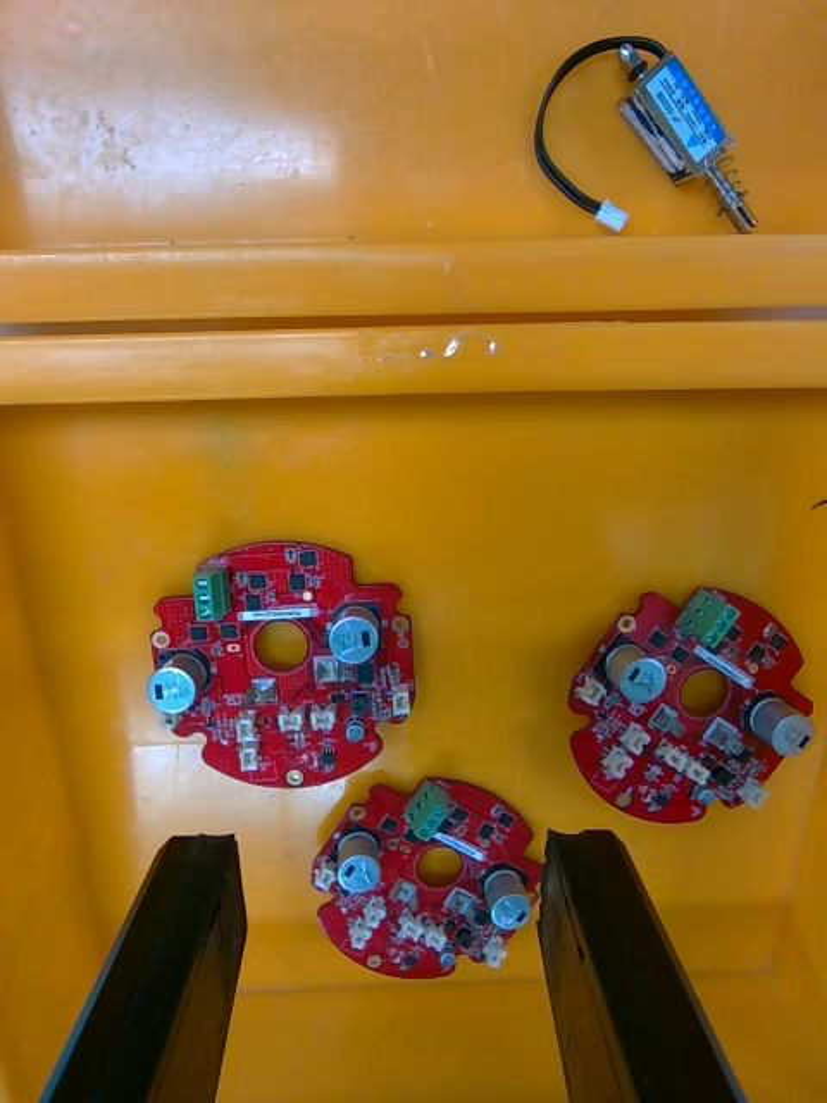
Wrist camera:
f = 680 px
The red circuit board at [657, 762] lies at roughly 25.0 cm from the camera.
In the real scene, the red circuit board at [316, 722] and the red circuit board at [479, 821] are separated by 8.3 cm, point to point.
